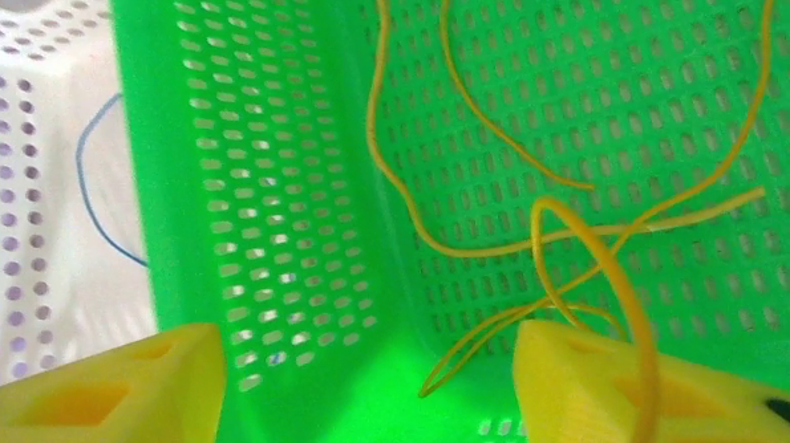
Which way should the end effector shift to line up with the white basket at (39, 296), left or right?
left
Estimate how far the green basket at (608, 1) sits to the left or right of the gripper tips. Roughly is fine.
right by 9cm
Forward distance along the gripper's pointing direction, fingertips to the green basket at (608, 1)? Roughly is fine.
13cm
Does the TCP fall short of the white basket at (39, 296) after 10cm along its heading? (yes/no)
yes
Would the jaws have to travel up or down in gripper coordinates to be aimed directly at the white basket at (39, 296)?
down
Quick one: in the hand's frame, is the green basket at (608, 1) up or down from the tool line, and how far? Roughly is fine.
up by 4cm
